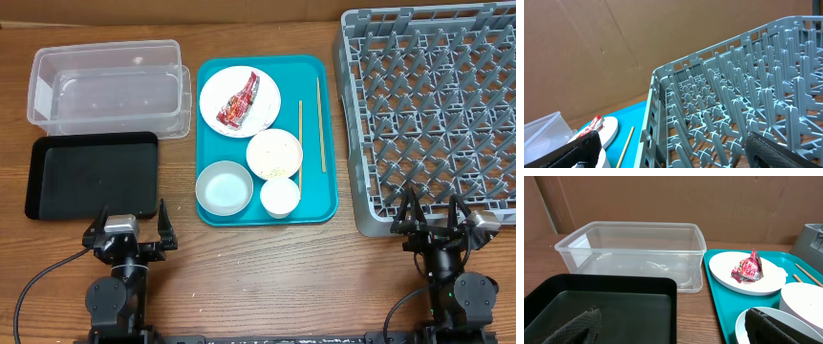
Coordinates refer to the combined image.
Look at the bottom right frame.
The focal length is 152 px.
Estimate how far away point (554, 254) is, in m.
0.49
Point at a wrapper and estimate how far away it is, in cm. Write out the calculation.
Location: (749, 266)
Edge pixels: (741, 261), (758, 280)
Apparent size = sqrt((758 - 741)**2 + (280 - 261)**2) = 25 px
Physical size ~ 6.3 cm
Distance from the camera = focal length * physical size / apparent size = 152 * 6.3 / 25 = 38.3 cm
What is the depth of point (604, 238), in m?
0.47
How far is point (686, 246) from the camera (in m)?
0.48
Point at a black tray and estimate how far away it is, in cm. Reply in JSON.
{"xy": [604, 306], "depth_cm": 30.1}
